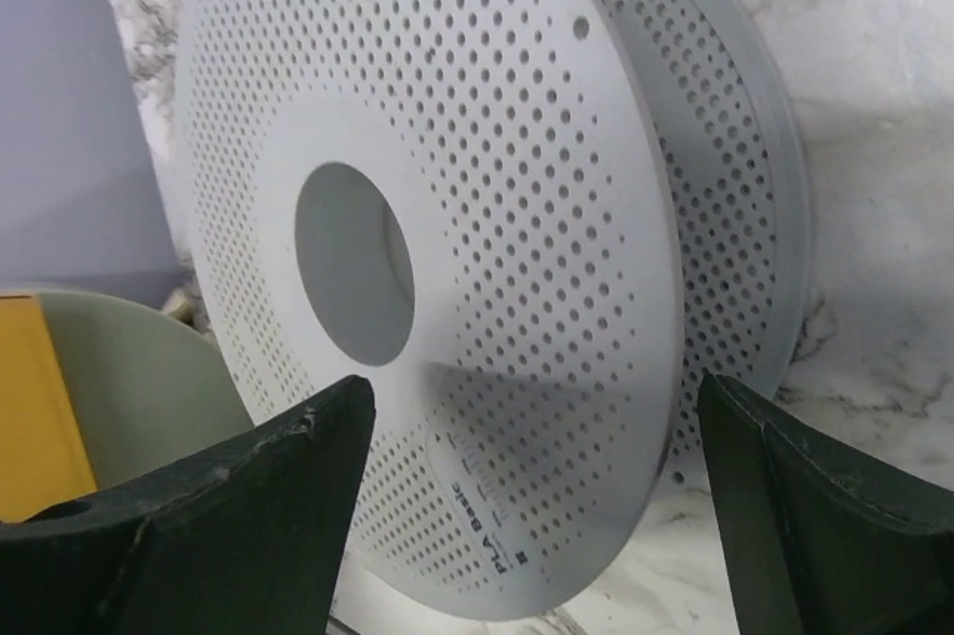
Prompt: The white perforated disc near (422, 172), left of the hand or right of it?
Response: left

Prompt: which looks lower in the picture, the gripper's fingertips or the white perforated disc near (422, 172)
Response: the gripper's fingertips

